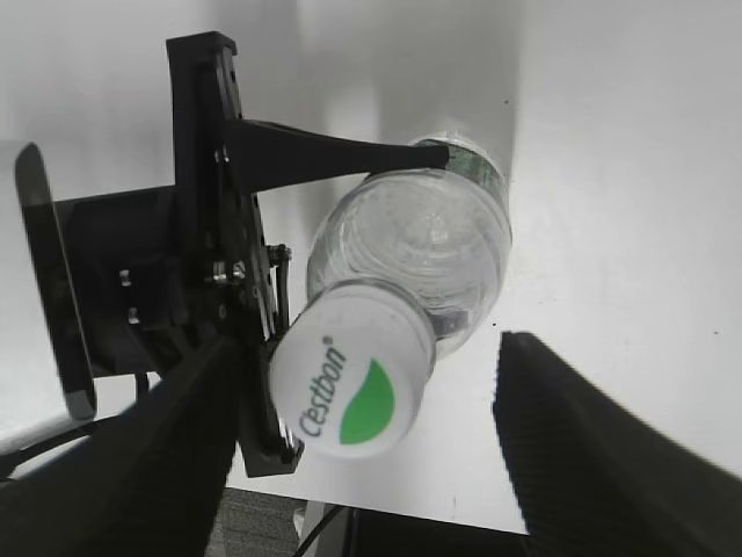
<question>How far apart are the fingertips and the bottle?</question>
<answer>Distance is 0.042 meters.</answer>
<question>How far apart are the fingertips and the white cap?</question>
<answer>Distance is 0.009 meters.</answer>
